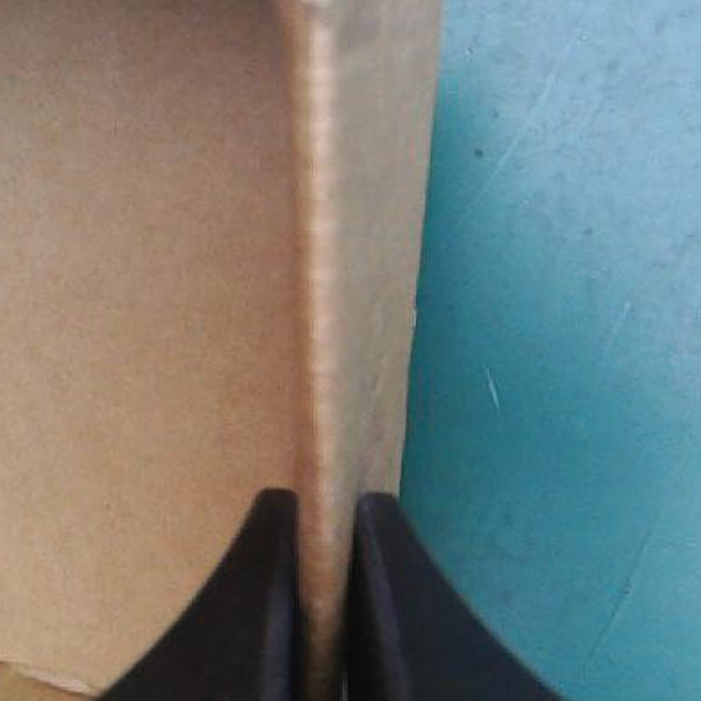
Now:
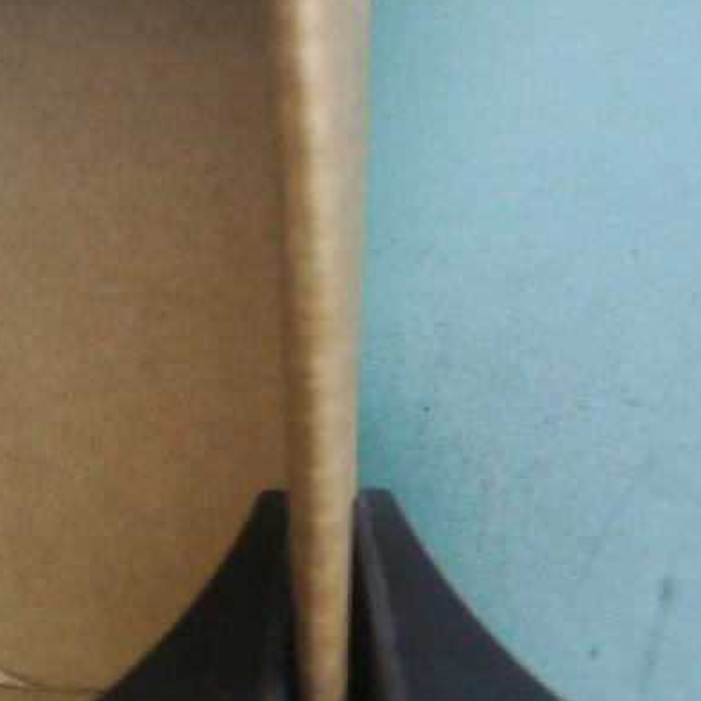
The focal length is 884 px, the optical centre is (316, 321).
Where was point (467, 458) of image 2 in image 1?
[556, 240]
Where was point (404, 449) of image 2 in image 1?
[439, 232]
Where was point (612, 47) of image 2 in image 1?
out of view
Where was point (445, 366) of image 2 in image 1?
[513, 66]
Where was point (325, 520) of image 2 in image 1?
moved
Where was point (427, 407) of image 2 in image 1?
[480, 151]
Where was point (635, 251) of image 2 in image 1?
out of view
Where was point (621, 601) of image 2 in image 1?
out of view
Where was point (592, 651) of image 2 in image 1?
out of view
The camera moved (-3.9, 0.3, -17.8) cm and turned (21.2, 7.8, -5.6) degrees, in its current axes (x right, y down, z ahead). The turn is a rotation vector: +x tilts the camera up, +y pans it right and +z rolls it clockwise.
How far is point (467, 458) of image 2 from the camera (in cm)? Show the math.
Same point in image 1: (556, 240)
Lens distortion: small
Corrected for the turn = (556, 240) rotated by (-21.2, -7.8, 5.6) degrees = (427, 590)
Disparity in y = 590 - 458 = 132 px
Pixels from centre = 590 - 321 = 269 px
Depth = (focal length * move down - pixels from centre * move ahead) / disparity = (884 * 0.3 - 269 * (-17.8)) / 132 = (265.2 - (-4788.2)) / 132 = 5053.4 / 132 = 38.3 cm
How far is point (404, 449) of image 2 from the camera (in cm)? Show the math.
Same point in image 1: (439, 232)
Lens distortion: small
Corrected for the turn = (439, 232) rotated by (-21.2, -7.8, 5.6) degrees = (311, 572)
Disparity in y = 572 - 449 = 123 px
Pixels from centre = 572 - 321 = 251 px
Depth = (focal length * move down - pixels from centre * move ahead) / disparity = (884 * 0.3 - 251 * (-17.8)) / 123 = (265.2 - (-4467.8)) / 123 = 4733 / 123 = 38.5 cm
